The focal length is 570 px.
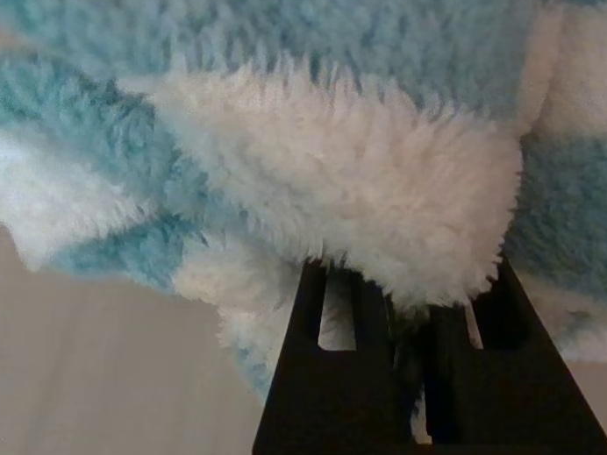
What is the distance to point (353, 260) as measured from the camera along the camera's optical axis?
0.099 metres

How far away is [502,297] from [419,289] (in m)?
0.014

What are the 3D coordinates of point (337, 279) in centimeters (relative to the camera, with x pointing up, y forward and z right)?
(-0.9, 10.4, 0.6)

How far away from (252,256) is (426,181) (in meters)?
0.040

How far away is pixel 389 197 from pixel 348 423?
0.037 metres

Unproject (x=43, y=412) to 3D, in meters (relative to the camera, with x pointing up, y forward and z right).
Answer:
(-0.049, 0.158, -0.068)

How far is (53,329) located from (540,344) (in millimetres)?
137

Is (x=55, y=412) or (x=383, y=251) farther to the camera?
(x=55, y=412)

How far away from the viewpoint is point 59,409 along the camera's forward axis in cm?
15.8

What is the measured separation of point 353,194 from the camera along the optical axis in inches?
3.67

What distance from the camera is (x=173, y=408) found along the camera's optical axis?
16.2cm

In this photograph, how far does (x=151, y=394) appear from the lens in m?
0.163

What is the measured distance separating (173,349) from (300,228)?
0.085 m

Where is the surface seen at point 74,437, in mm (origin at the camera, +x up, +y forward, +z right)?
(-55, 156, -59)

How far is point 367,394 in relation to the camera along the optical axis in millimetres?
74

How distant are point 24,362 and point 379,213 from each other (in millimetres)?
119

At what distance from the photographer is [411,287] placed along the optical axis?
95 millimetres

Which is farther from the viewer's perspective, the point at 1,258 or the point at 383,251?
the point at 1,258

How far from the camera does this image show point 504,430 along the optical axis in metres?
0.070

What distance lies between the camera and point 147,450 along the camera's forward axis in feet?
0.515
